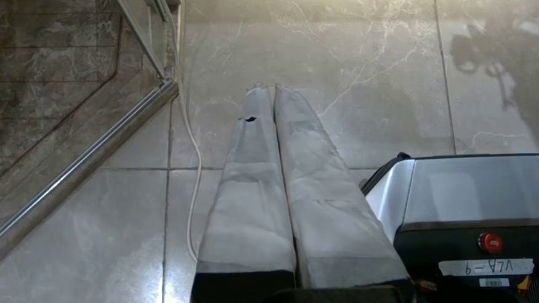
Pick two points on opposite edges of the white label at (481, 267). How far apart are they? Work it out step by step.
Actual span ~ 12.6 cm
Edge pixels: (440, 269), (533, 265)
Span in pixels = sqrt((533 - 440)**2 + (269 - 265)**2) = 93 px
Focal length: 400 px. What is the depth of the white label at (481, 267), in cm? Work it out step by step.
Distance = focal length * actual span / span in pixels = 400 * 12.6 / 93 = 54.2 cm
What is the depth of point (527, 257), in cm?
54.0
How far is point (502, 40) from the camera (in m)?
0.87
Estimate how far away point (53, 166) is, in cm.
79.3
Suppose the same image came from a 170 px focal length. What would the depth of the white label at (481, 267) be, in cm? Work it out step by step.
Distance = focal length * actual span / span in pixels = 170 * 12.6 / 93 = 23.0 cm
